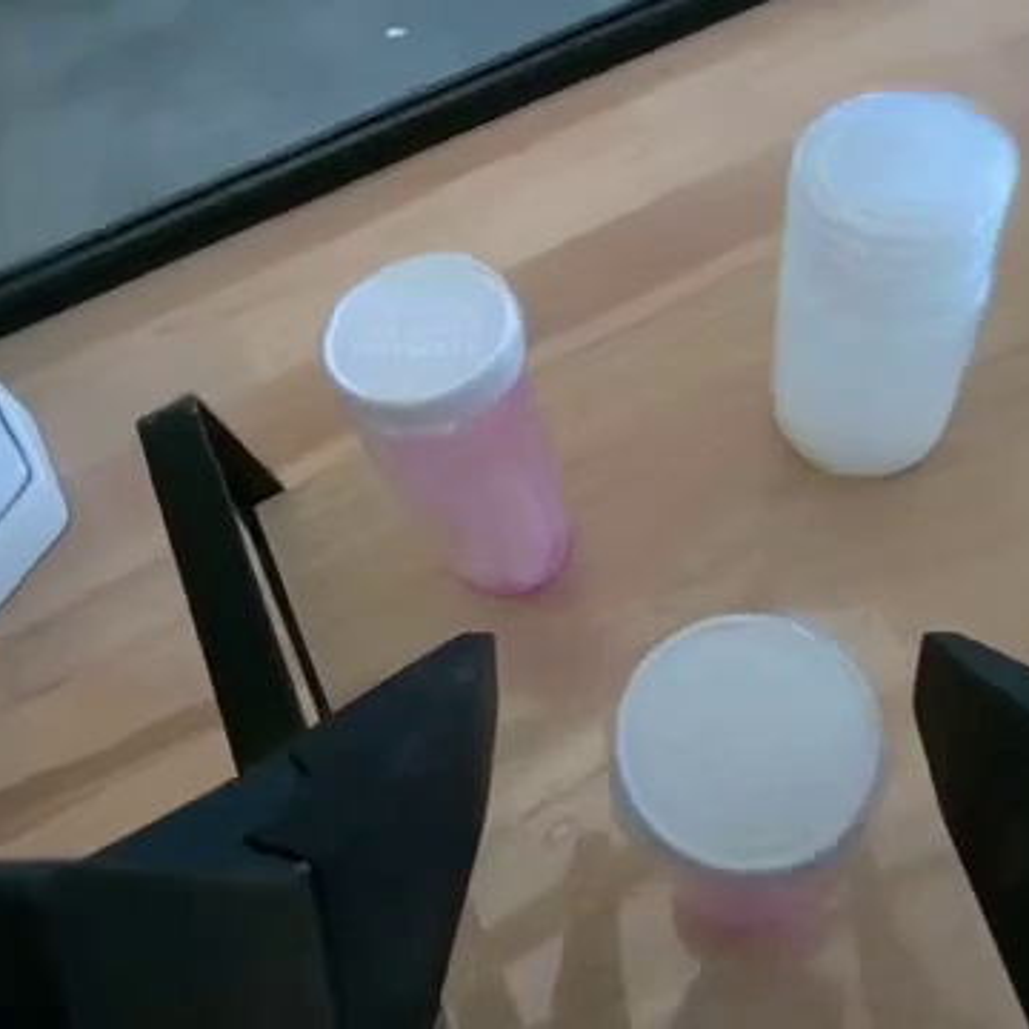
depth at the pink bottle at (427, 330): 0.12 metres
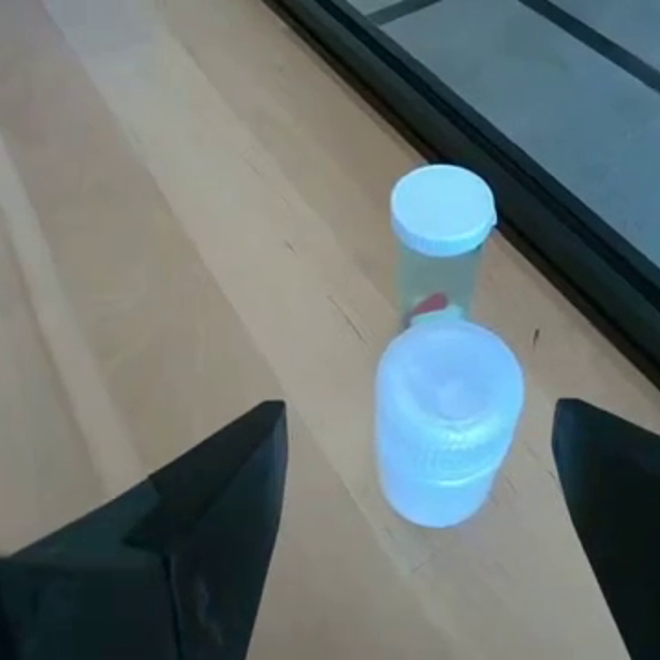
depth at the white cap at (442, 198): 0.15 metres
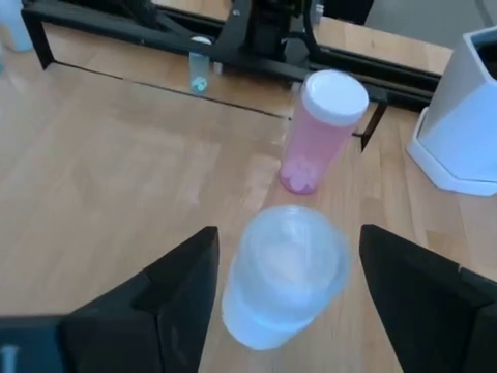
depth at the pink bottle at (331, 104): 0.13 metres
